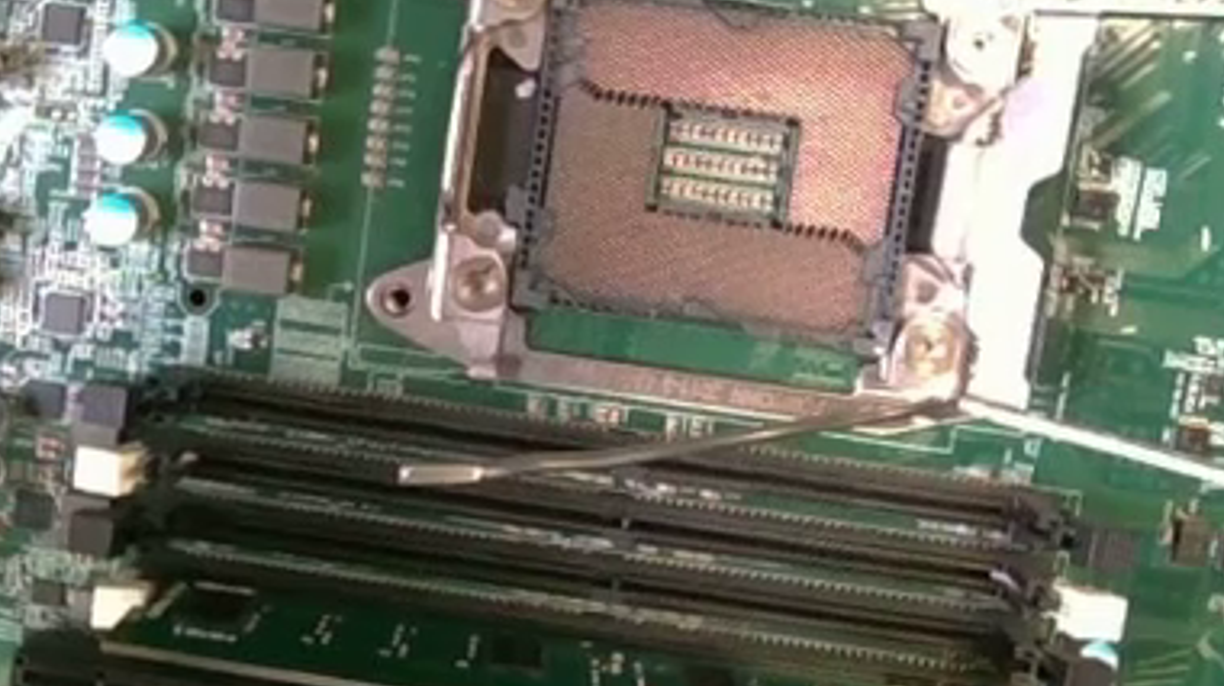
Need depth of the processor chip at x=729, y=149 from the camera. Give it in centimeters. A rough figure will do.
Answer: 20 cm
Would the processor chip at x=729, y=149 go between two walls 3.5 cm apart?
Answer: nope
